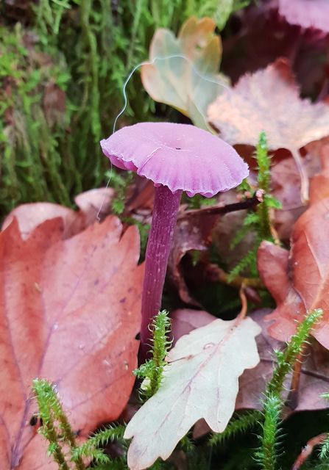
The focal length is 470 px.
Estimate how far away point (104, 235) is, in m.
0.141
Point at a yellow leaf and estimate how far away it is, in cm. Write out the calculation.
Pixel: (185, 69)
Edges: (185, 114), (190, 17)
Size in pixels = √((190 − 185)² + (114 − 17)²) = 97 px
Physical size ≈ 3.4 cm
Depth = focal length × physical size ÷ size in pixels = 470 × 3.4 ÷ 97 = 16.5 cm
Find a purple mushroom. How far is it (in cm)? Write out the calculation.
Pixel: (171, 178)
Edges: (143, 356), (182, 125)
Size in pixels = √((182 − 143)² + (356 − 125)²) = 234 px
Physical size ≈ 5.5 cm
Depth = focal length × physical size ÷ size in pixels = 470 × 5.5 ÷ 234 = 11.0 cm
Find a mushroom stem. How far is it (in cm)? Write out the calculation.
Pixel: (157, 258)
Edges: (141, 359), (168, 187)
Size in pixels = √((168 − 141)² + (359 − 187)²) = 174 px
Physical size ≈ 4.5 cm
Depth = focal length × physical size ÷ size in pixels = 470 × 4.5 ÷ 174 = 12.2 cm
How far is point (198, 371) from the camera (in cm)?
11.7
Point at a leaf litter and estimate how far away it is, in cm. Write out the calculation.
Pixel: (193, 388)
Edges: (129, 467), (251, 319)
Size in pixels = √((251 − 129)² + (467 − 319)²) = 192 px
Physical size ≈ 4.6 cm
Depth = focal length × physical size ÷ size in pixels = 470 × 4.6 ÷ 192 = 11.3 cm
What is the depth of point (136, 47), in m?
0.168
